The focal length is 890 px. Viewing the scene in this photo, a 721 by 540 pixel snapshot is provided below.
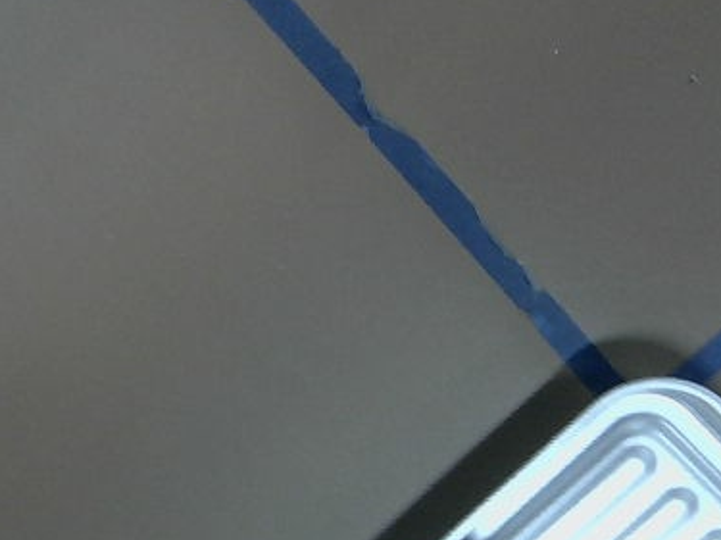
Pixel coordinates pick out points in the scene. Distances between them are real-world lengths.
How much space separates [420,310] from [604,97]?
82mm

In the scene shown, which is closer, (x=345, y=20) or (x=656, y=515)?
(x=345, y=20)

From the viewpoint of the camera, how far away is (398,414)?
10.83 inches

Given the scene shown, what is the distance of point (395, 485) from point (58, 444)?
0.106 m

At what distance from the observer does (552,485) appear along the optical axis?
27.6 centimetres

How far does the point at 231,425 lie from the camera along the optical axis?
10.84 inches

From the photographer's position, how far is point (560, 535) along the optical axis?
280mm

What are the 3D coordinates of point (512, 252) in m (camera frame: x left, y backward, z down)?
(-0.045, -0.267, -0.005)

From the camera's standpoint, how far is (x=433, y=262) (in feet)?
0.876

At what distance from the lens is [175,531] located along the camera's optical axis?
0.922ft

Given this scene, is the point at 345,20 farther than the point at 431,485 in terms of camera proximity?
No

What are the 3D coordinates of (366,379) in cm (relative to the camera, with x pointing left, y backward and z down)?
(-0.2, -27.3, 3.4)

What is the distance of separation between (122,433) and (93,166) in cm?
8.3

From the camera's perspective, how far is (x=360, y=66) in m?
0.257

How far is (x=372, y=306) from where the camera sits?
10.59 inches

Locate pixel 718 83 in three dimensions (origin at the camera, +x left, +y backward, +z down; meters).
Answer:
(-0.103, -0.259, -0.054)

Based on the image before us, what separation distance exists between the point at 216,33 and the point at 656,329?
0.517 ft

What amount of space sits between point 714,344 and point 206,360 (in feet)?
0.509

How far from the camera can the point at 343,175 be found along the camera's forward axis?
0.262 m

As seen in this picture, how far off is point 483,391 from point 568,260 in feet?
0.156
